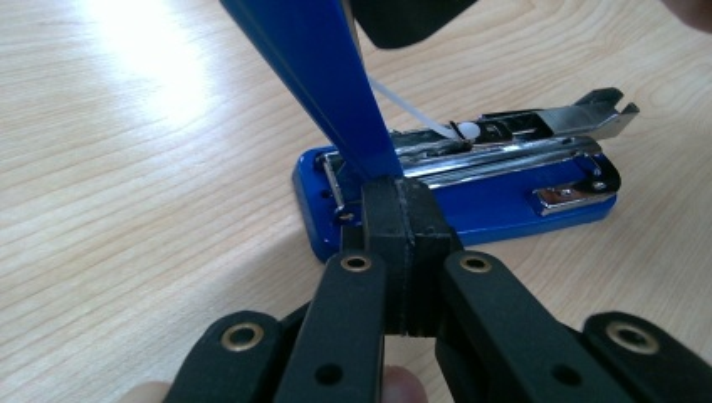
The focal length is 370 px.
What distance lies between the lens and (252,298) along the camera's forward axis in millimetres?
115

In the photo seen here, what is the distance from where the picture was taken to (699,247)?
155 mm

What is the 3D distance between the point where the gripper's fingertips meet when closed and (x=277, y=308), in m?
0.043

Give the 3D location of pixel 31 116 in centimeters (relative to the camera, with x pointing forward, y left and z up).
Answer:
(14.7, 13.3, 3.5)

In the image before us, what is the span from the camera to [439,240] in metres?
0.061

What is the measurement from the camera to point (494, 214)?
0.451 feet

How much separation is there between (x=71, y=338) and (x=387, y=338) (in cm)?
8.9

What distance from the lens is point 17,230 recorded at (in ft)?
0.385

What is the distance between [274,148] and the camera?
6.13 inches

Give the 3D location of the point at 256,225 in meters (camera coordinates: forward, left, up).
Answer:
(0.131, 0.036, -0.009)

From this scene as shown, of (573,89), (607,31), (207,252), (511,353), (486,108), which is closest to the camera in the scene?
(511,353)

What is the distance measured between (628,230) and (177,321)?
17.9cm

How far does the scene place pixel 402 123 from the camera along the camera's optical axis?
0.178 meters

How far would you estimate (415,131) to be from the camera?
0.133 metres

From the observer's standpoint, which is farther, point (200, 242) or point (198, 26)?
point (198, 26)

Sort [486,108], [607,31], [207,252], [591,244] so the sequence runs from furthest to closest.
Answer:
[607,31]
[486,108]
[591,244]
[207,252]

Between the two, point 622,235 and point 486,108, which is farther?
point 486,108

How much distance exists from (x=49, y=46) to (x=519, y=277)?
0.237 metres

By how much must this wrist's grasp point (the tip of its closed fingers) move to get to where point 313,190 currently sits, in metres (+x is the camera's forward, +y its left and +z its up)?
(0.017, 0.025, 0.011)

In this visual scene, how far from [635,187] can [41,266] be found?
0.791ft

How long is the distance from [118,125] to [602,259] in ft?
0.672

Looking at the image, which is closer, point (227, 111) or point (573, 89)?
point (227, 111)

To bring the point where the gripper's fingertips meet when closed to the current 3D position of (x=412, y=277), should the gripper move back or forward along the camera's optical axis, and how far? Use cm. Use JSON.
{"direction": "back", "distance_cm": 5.1}

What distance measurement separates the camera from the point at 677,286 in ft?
0.463

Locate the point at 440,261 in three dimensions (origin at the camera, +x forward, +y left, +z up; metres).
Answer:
(0.062, -0.014, -0.010)

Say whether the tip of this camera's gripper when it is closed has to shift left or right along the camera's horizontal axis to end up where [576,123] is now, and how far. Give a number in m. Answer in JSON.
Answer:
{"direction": "right", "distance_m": 0.075}

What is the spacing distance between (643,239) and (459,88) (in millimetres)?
115
